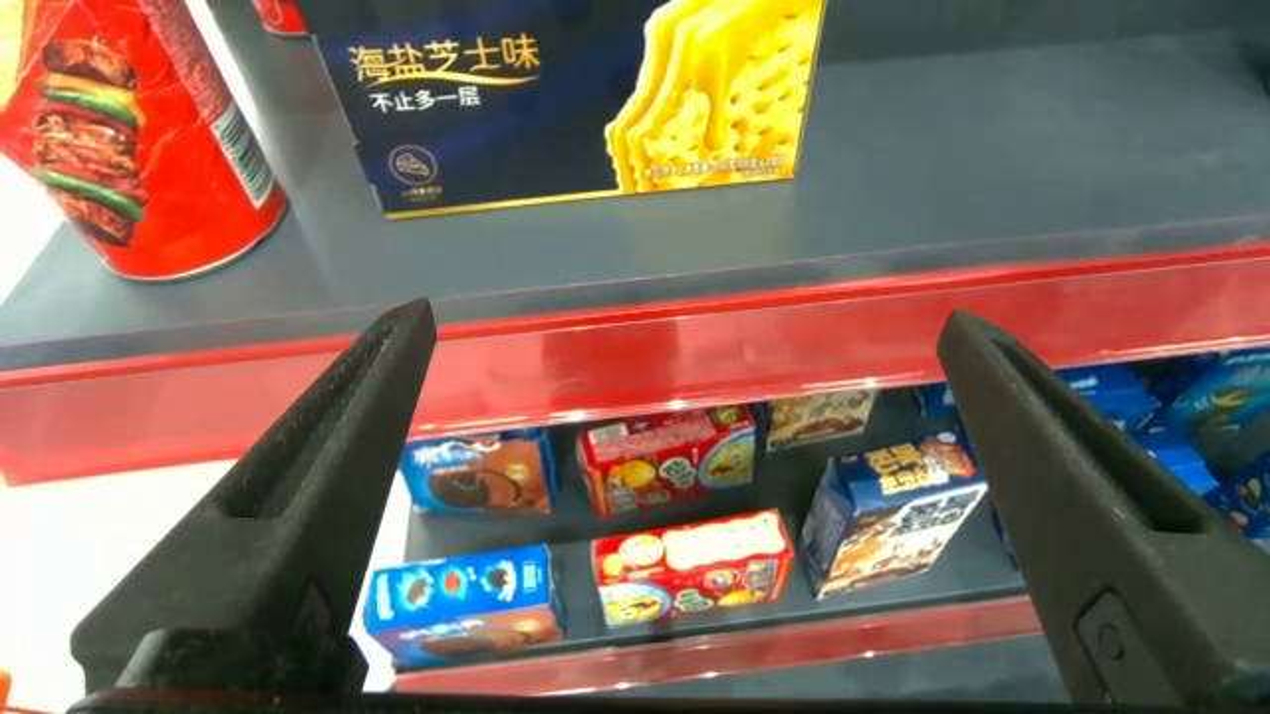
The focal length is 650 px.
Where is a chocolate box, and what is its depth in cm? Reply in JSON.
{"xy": [689, 568], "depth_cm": 46.1}
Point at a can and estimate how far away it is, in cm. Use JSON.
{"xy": [129, 135], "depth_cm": 18.4}
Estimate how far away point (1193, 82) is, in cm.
28.8
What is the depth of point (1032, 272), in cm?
21.6
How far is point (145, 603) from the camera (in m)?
0.066
